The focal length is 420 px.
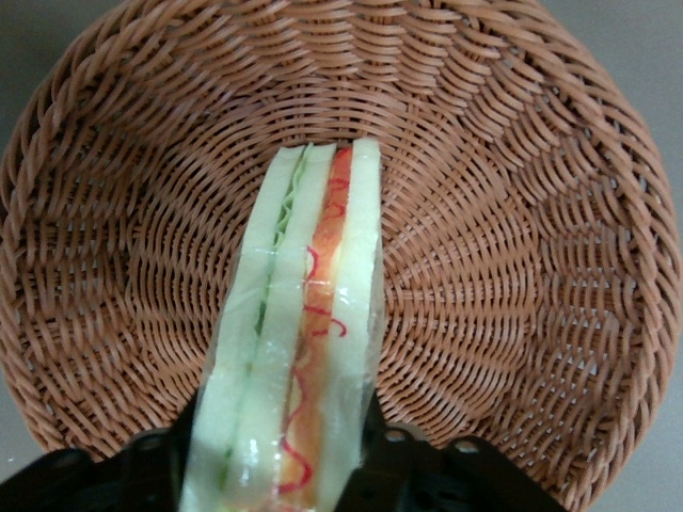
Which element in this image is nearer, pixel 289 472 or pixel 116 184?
pixel 289 472

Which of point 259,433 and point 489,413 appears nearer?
point 259,433

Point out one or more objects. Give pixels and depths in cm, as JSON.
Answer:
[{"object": "basket", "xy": [511, 268], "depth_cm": 20.6}, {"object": "wrapped sandwich", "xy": [303, 340], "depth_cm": 13.0}]

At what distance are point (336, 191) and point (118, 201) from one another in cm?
11.6

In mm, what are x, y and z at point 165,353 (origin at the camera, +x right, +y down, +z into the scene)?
(-98, 51, 226)

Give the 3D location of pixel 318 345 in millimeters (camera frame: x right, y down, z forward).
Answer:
(-8, 26, 130)

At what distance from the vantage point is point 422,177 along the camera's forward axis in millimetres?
199

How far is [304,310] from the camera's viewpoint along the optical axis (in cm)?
13.4

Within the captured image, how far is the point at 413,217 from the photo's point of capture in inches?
7.94

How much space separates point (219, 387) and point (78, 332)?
125 mm

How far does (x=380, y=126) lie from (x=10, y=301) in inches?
7.29

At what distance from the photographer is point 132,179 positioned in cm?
20.2

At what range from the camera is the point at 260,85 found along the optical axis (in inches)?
7.60

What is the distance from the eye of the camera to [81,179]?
0.609 ft

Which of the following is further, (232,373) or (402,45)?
(402,45)

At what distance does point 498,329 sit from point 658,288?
71mm

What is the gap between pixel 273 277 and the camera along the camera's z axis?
14.0cm

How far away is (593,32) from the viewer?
0.195 meters
